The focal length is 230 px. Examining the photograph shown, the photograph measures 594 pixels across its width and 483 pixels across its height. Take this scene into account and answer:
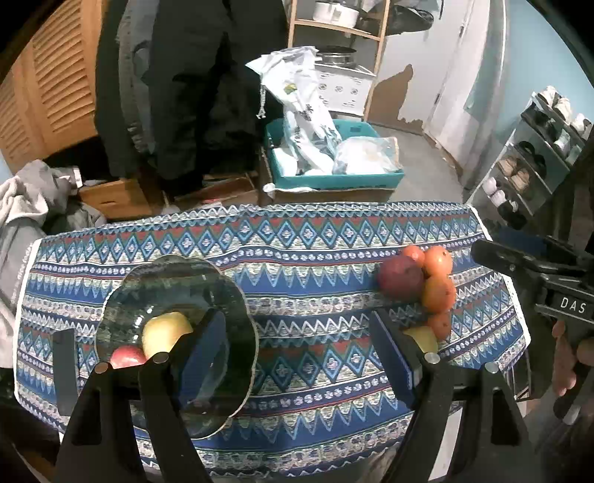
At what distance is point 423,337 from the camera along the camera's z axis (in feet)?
0.843

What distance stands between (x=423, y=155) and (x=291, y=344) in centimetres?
163.1

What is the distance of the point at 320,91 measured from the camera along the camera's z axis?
58.1 cm

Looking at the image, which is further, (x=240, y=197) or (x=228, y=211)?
(x=240, y=197)

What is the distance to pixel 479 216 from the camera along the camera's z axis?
1.009 m

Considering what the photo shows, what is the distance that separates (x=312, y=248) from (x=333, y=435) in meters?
0.276

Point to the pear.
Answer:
(421, 338)

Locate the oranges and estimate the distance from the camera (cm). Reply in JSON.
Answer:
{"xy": [438, 293], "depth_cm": 30.1}

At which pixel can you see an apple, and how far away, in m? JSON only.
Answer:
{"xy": [165, 332], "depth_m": 0.216}

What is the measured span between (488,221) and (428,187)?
1.393ft

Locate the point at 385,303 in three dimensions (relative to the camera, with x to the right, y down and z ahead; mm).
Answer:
(143, 83, 335)

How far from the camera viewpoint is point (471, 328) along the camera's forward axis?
0.314m

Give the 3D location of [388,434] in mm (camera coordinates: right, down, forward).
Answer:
(119, 237, 204)

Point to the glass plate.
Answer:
(222, 293)

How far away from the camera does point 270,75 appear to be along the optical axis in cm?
36.7

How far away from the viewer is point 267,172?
1.734 ft

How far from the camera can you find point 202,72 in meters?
0.334

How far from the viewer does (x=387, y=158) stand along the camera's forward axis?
528mm

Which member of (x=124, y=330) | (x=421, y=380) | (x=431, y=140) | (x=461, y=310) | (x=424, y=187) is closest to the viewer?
(x=421, y=380)

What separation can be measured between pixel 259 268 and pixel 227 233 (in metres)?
0.090

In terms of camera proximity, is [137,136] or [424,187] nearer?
[137,136]
